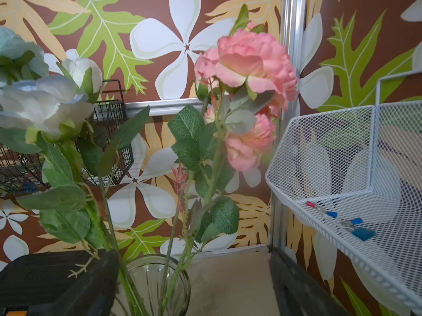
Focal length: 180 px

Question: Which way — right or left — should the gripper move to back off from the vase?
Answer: right

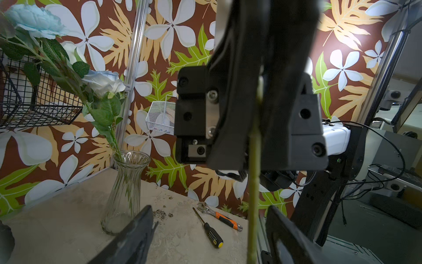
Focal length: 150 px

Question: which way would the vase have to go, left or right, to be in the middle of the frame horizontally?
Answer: right

